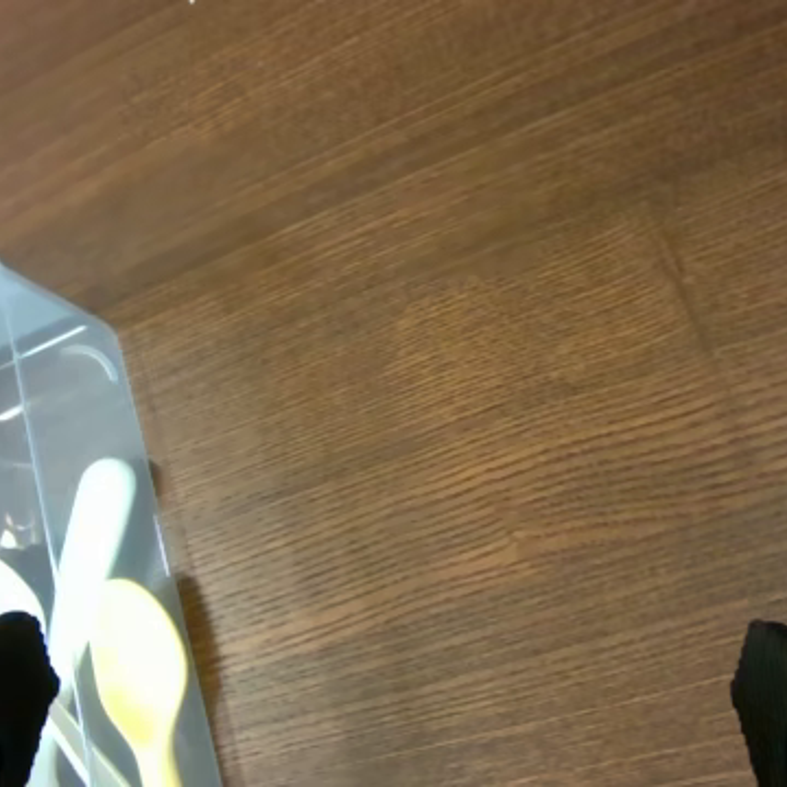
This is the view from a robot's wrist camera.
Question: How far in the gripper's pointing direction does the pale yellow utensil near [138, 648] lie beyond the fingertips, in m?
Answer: 0.106

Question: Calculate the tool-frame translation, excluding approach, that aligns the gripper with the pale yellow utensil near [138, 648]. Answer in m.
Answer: 0.085 to the left, then 0.104 down

